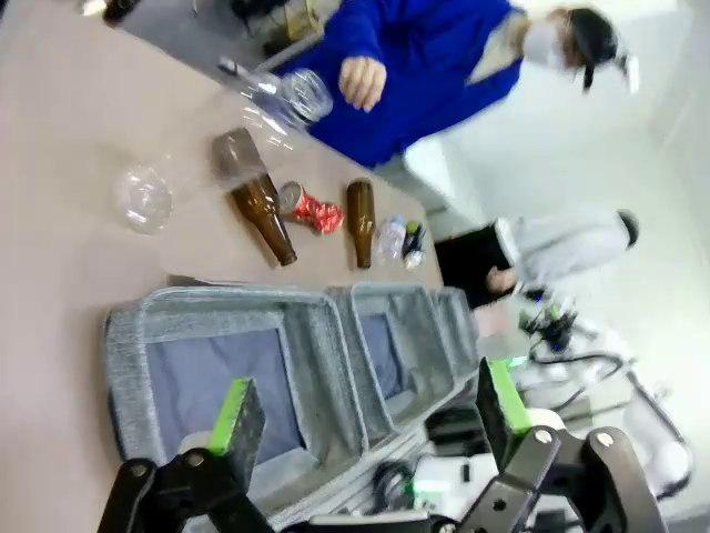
[request] what is distance of the point at column 257, row 204 to the camera
I need it in m.
[reply] ~0.51 metres
[request] Range to the point at column 672, row 314? I need it in m.
[reply] ~2.38 metres
[request] Is the point at column 558, row 170 at a shallower depth than the point at column 635, row 339?
[reply] Nope
[request] Distance of the point at column 513, row 172 from the lens? I need it in m.
[reply] ~3.23 metres
[request] Distance of the point at column 369, row 174 from the lens? I need it in m.
[reply] ~0.95 metres
[request] I want to know how far the point at column 602, row 184 is from the camera. I need it in m.
[reply] ~2.85 metres
[request] how far the point at column 558, row 170 from the point at column 513, row 172
I need it in m.
[reply] ~0.41 metres
